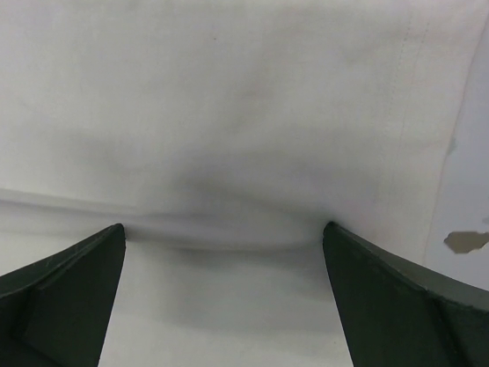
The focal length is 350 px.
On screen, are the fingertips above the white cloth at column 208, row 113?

no

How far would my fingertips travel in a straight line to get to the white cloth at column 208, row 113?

5.0 centimetres

